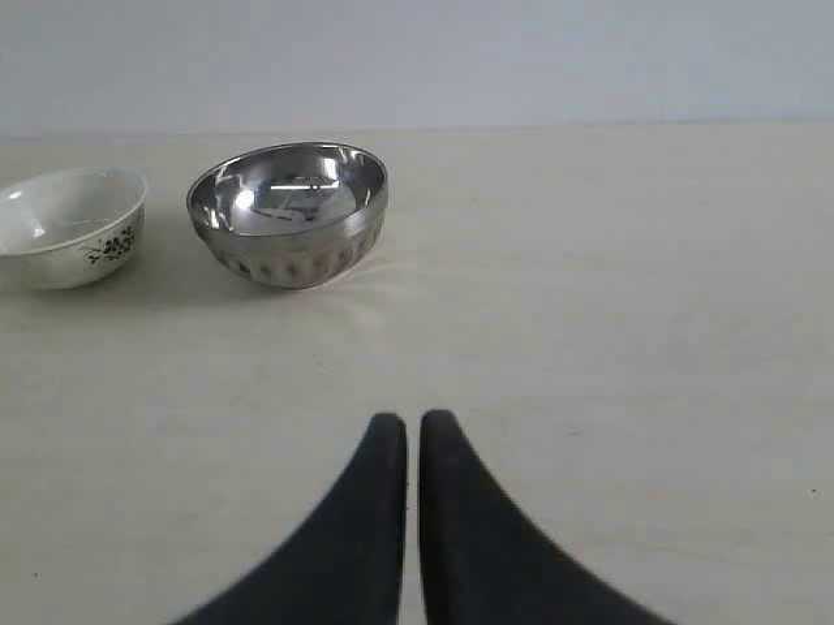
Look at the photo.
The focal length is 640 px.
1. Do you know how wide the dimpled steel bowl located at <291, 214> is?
126 mm
